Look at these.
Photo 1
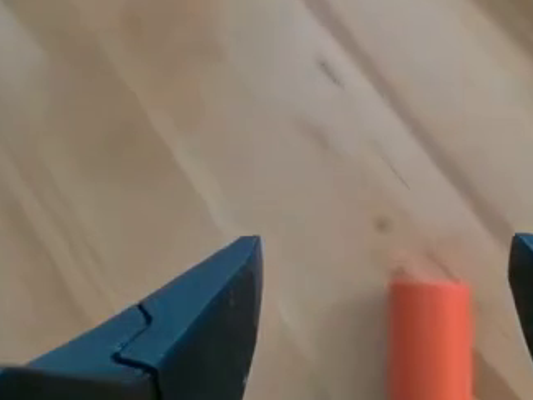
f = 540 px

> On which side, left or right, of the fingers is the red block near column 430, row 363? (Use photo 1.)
right
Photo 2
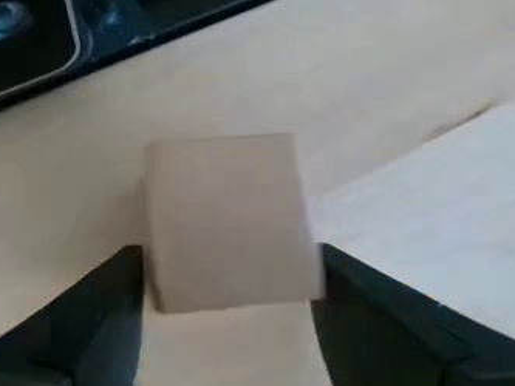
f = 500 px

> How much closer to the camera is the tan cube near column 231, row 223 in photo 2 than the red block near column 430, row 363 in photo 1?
0.092 m
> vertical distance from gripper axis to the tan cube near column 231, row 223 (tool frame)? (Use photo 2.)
up: 0.017 m
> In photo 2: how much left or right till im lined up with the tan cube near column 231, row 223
left: 0.002 m
